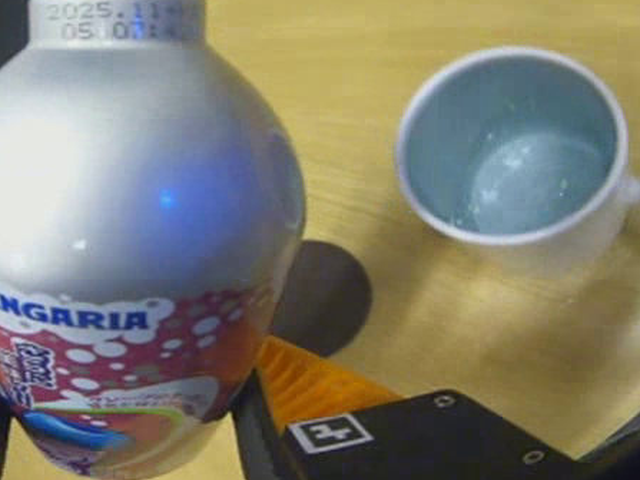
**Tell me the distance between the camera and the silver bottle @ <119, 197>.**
0.060 m

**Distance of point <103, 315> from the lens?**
0.066 m

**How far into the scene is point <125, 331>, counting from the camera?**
0.070 m

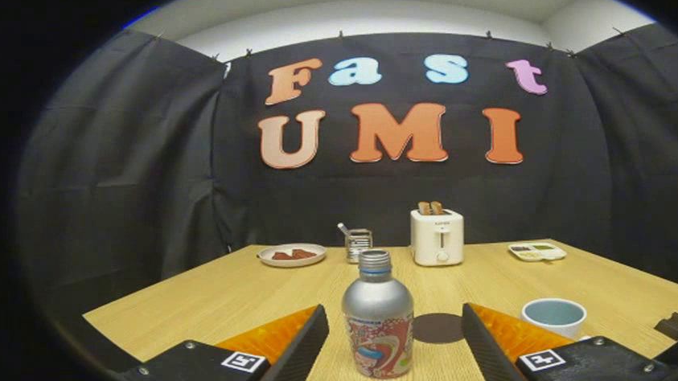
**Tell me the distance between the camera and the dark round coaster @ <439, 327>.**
0.297 m

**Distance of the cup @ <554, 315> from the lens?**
0.183 m

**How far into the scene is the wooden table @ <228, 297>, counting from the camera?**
0.462 m

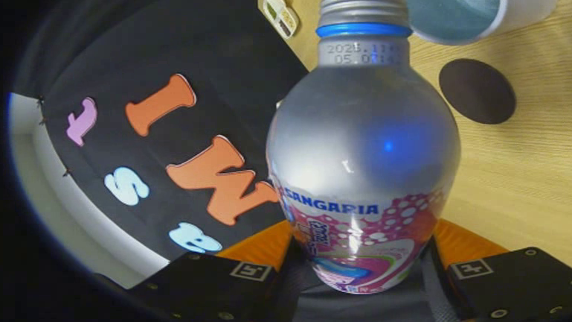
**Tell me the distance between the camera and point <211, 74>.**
0.671 m

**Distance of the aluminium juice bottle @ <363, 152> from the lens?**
0.063 m

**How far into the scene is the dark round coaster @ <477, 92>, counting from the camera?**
0.167 m

